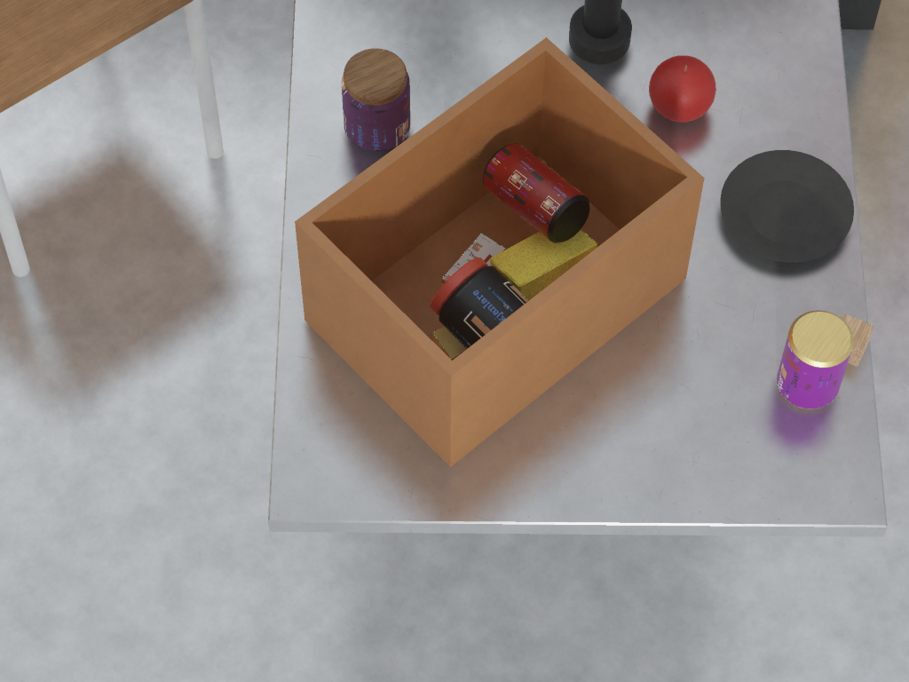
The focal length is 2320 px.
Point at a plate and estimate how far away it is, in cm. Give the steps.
Pixel: (786, 206)
Endpoints: (721, 206), (853, 206)
Apparent span = 853 - 721 = 132 px
Physical span ≈ 16.1 cm
Depth = focal length × physical span / apparent span = 2320 × 16.1 / 132 = 283.0 cm
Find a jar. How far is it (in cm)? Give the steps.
Pixel: (375, 99)
Endpoints: (373, 49), (379, 150)
Apparent span = √((379 - 373)² + (150 - 49)²) = 101 px
Physical span ≈ 12.8 cm
Depth = focal length × physical span / apparent span = 2320 × 12.8 / 101 = 294.0 cm
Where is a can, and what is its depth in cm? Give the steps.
Pixel: (536, 193)
Endpoints: (491, 157), (581, 228)
Apparent span = √((581 - 491)² + (228 - 157)²) = 115 px
Physical span ≈ 13.5 cm
Depth = focal length × physical span / apparent span = 2320 × 13.5 / 115 = 272.3 cm
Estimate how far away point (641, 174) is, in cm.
268.5
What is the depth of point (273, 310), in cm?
372.1
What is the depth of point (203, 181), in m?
3.840
